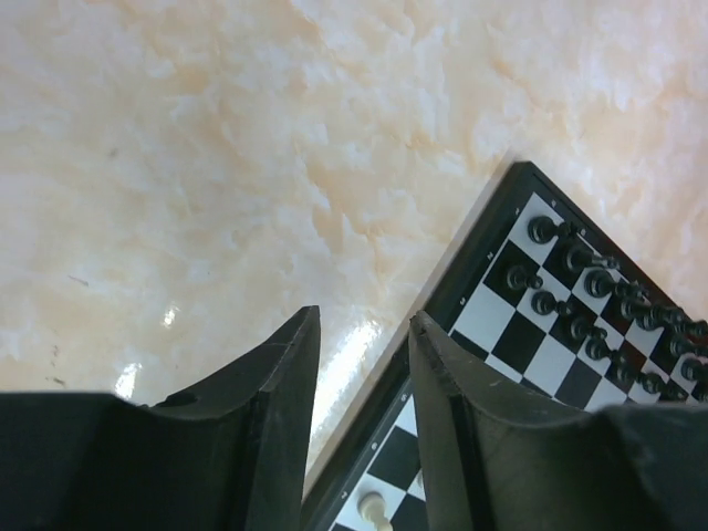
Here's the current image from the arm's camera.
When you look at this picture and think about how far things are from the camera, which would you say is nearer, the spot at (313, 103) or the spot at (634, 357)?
the spot at (313, 103)
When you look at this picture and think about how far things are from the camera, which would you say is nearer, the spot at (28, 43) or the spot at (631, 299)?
the spot at (28, 43)
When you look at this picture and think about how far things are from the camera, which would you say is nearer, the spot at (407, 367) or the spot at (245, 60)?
the spot at (245, 60)
